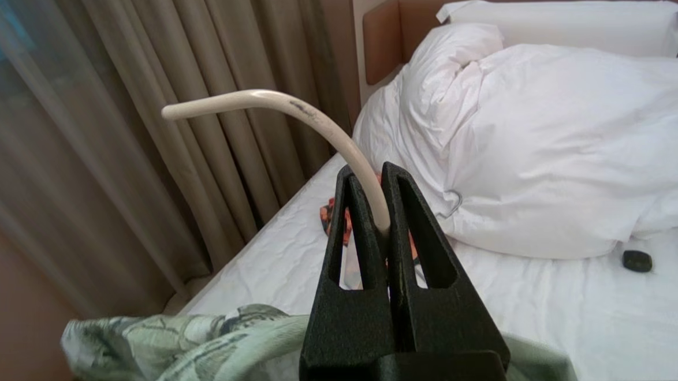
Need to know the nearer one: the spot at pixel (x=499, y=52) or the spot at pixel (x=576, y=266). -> Closer: the spot at pixel (x=576, y=266)
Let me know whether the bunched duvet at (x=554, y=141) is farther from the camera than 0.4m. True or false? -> true
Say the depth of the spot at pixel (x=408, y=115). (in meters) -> Roughly 1.093m from the viewpoint.
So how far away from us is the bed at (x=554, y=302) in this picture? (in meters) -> I'd say 0.853m.
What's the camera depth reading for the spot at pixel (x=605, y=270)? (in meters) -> The depth is 0.890m.
